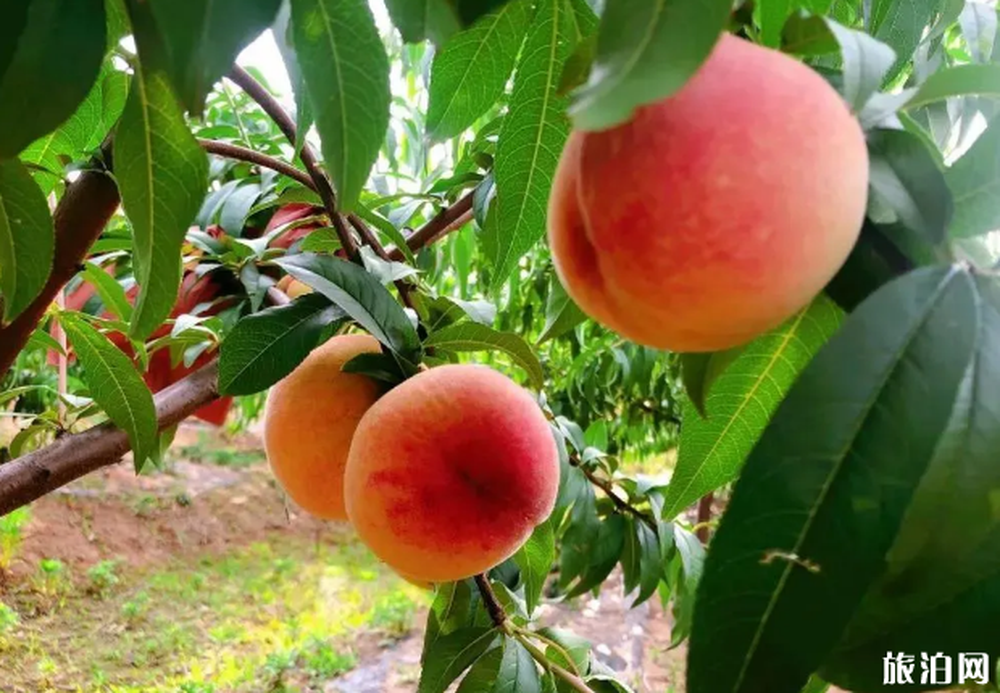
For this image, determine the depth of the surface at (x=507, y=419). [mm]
From where the picture was taken, the surface at (x=507, y=419) is about 428 mm away.
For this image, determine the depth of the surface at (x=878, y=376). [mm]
From where the picture was taken, the surface at (x=878, y=376) is about 284 mm away.
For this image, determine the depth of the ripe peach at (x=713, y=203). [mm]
From where the picture was taken, the ripe peach at (x=713, y=203) is about 284 mm away.
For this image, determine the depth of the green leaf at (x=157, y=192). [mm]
From where the picture was taken, the green leaf at (x=157, y=192) is about 356 mm away.
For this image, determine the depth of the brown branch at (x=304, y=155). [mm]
From where the picture was taken, the brown branch at (x=304, y=155) is about 516 mm away.
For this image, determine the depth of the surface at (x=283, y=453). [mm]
From where the picture was taken, the surface at (x=283, y=453) is about 473 mm away.
